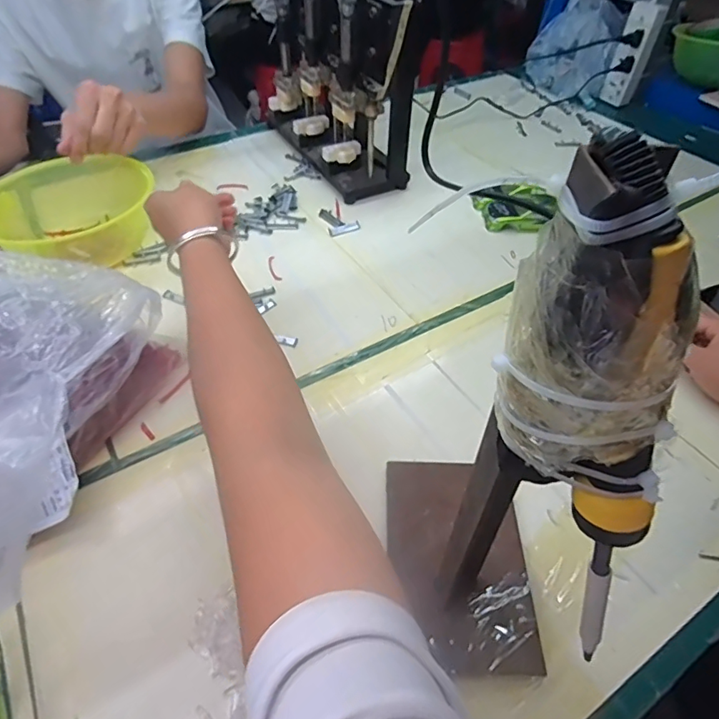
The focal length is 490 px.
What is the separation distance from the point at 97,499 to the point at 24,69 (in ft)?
2.79

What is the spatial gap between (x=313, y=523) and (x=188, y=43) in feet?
2.82

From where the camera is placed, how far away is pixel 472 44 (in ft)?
7.20

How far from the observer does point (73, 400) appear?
1.268 ft

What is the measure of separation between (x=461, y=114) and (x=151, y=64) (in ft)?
1.84

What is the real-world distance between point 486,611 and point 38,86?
1079 millimetres

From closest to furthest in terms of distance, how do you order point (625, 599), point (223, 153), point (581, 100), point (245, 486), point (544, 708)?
1. point (245, 486)
2. point (544, 708)
3. point (625, 599)
4. point (223, 153)
5. point (581, 100)

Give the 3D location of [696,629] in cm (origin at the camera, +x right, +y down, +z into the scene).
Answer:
(23.6, 18.8, 35.2)

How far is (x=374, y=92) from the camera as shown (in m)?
0.59

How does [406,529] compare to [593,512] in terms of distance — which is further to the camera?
[406,529]

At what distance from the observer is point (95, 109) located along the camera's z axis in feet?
1.72

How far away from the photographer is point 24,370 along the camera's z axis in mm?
234

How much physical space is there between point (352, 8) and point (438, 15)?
1957mm

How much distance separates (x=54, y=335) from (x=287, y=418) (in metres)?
0.13

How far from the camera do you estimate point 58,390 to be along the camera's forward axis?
0.22 meters

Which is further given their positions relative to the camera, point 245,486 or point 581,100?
point 581,100

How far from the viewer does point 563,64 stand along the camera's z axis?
37.59 inches

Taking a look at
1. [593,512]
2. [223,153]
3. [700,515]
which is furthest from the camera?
[223,153]

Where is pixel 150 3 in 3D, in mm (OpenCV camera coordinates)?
(-349, -594, 796)

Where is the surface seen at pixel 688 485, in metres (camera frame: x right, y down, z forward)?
(0.276, 0.105, 0.419)

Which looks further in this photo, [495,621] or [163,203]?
[163,203]

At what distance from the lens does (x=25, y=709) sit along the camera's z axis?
12.31 inches

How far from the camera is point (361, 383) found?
0.48m
